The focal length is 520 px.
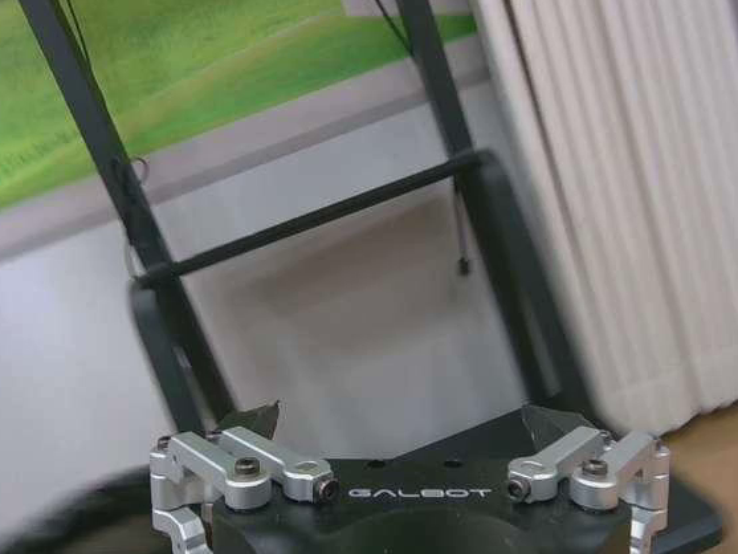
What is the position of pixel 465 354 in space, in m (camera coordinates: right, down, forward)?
(0.189, 0.152, 1.003)

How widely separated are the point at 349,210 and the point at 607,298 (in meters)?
0.471

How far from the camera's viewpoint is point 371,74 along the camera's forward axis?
0.914 meters

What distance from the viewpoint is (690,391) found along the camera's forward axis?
2.877 ft

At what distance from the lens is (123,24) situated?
2.881 feet

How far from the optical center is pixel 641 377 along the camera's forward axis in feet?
2.825

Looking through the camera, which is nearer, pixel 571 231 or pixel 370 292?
pixel 571 231

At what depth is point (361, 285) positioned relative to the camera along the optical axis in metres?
0.970

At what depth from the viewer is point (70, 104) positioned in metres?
0.765

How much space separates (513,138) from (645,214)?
248mm

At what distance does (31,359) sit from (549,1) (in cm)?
107.5

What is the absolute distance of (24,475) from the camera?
3.274 feet

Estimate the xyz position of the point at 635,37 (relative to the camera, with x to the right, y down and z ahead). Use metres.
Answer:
(0.404, -0.362, 0.784)

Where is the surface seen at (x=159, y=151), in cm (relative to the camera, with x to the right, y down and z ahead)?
(-36.5, -21.9, 91.5)

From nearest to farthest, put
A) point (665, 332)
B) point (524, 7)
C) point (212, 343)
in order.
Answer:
1. point (524, 7)
2. point (665, 332)
3. point (212, 343)

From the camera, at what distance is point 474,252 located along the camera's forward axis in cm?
95.9

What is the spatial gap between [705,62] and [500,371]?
0.618 m

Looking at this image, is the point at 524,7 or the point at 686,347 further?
the point at 686,347

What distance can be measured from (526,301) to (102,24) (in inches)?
32.25

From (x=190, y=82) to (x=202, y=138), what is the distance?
0.306 ft

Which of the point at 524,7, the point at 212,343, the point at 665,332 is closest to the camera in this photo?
the point at 524,7

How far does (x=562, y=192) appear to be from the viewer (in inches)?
32.43

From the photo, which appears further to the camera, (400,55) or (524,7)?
(400,55)
